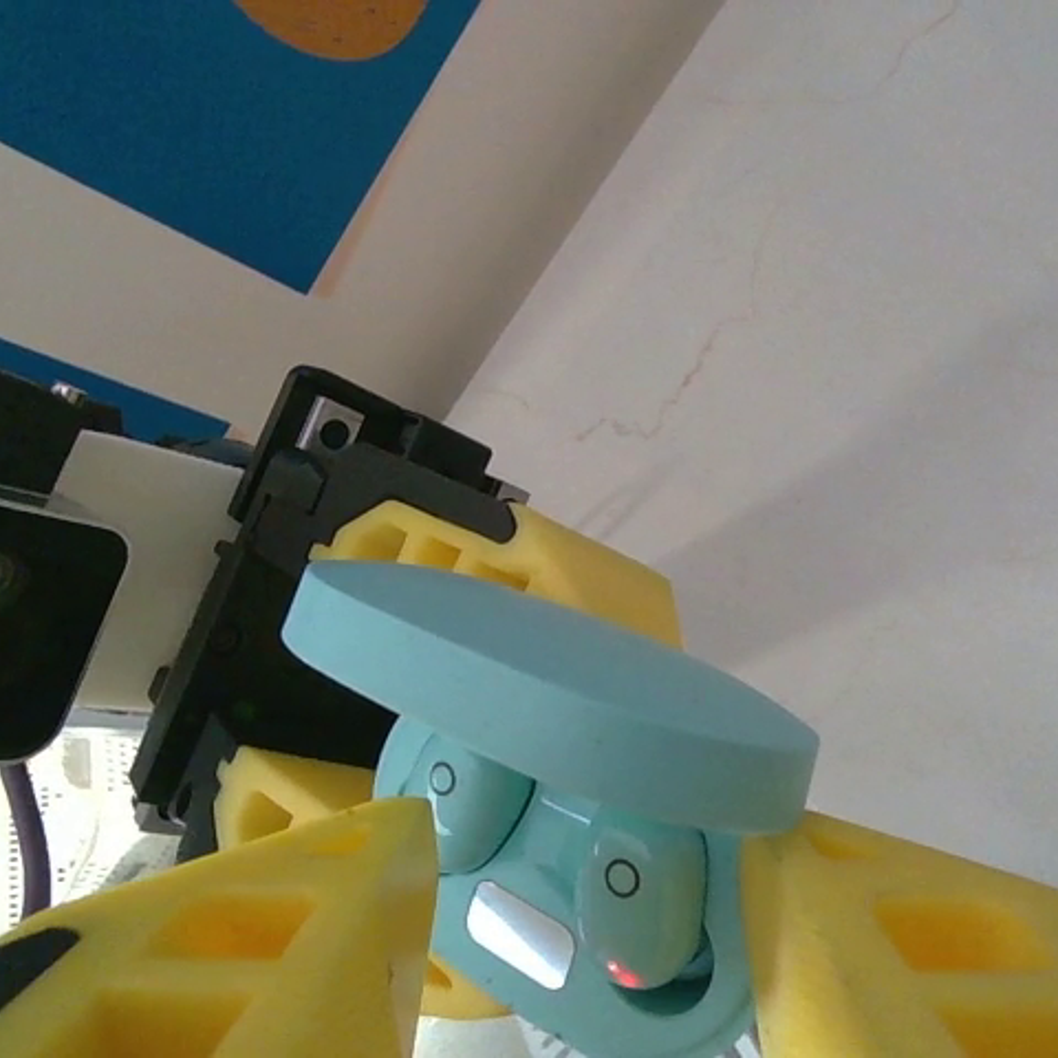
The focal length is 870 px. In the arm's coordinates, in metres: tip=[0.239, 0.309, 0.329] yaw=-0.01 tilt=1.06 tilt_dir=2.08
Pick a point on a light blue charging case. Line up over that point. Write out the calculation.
Light blue charging case: pixel (594, 770)
Spot straight below the gripper: (600, 839)
Error right in the picture ≈ 0.018 m
Error up in the picture ≈ 0.004 m
Picture right, in the arm's axes = (cos(yaw), sin(yaw)) = (cos(-0.01), sin(-0.01)) = (1.000, -0.010)
Picture up, in the arm's axes = (-sin(yaw), cos(yaw)) = (0.010, 1.000)
Move = error right · picture right + error up · picture up = 0.018 · (1.000, -0.010) + 0.004 · (0.010, 1.000) = (0.018, 0.004) m
New position = tip + move = (0.239, 0.309) + (0.018, 0.004) = (0.257, 0.313) m
Distance to move = √(0.018² + 0.004²) = 0.018 m
Lined up to begin with (within 0.02 m)? 0.018 < 0.02, so yes
